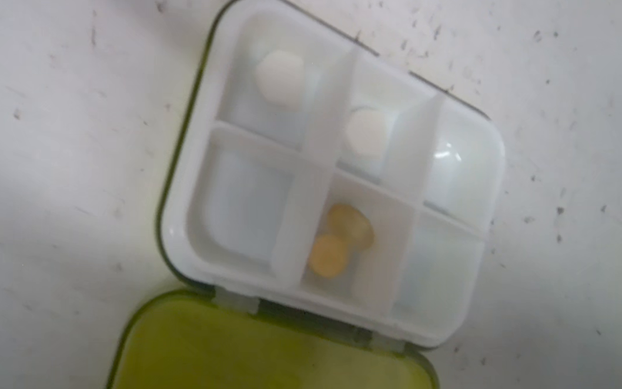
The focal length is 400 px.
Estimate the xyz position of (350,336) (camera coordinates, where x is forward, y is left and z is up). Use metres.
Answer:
(0.124, -0.011, -0.041)

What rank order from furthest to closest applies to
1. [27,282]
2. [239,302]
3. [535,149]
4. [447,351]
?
[535,149], [447,351], [239,302], [27,282]

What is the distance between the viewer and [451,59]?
14.6cm

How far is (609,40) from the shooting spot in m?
0.185

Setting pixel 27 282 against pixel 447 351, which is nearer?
pixel 27 282

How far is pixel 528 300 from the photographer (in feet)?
0.536

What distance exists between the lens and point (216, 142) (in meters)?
0.102

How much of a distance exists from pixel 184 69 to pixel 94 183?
0.118ft

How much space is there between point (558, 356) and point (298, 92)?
14.3 cm

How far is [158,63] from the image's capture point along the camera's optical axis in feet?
0.324

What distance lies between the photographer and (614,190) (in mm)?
187

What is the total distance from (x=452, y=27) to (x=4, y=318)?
154mm

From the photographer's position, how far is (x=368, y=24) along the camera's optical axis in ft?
0.426

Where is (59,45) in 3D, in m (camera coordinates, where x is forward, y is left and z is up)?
(0.088, 0.060, 0.033)

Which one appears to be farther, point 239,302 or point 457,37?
point 457,37

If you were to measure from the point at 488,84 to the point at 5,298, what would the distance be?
16.0 centimetres

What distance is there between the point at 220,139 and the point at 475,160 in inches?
3.20

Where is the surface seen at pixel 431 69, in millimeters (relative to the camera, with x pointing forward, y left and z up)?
(142, -36, 37)

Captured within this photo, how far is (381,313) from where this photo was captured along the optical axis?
0.118 metres

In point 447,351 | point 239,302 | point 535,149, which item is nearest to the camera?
point 239,302

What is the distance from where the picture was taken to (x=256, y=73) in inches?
4.32

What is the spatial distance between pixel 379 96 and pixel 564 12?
0.316 ft

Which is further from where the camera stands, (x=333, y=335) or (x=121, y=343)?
(x=333, y=335)
